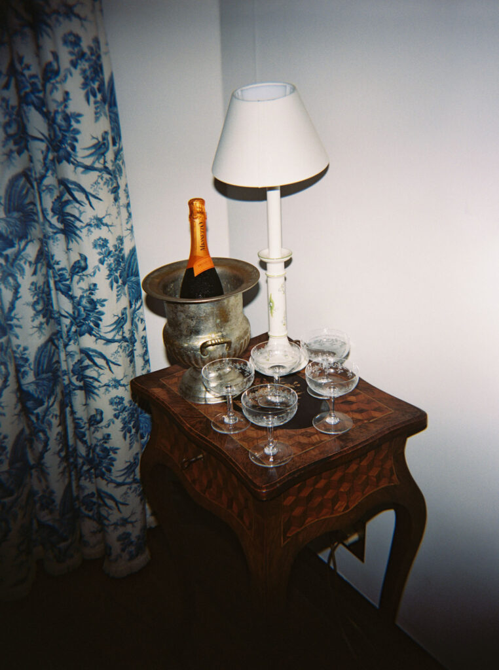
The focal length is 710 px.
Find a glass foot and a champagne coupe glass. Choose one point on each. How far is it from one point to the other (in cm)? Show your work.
Glass foot: pixel (272, 457), depth ≈ 117.3 cm
Champagne coupe glass: pixel (270, 417), depth ≈ 120.5 cm
Offset across the image ≈ 6.4 cm
Depth offset = 120.5 - 117.3 = 3.2 cm
Total distance = sqrt(offset across the image^2 + depth offset^2) = sqrt(6.4^2 + 3.2^2) = 7.2 cm
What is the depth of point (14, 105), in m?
1.35
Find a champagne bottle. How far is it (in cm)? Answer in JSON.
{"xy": [199, 259], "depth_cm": 134.5}
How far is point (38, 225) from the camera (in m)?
1.45
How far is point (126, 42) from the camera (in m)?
1.49
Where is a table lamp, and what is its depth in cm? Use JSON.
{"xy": [270, 164], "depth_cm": 121.1}
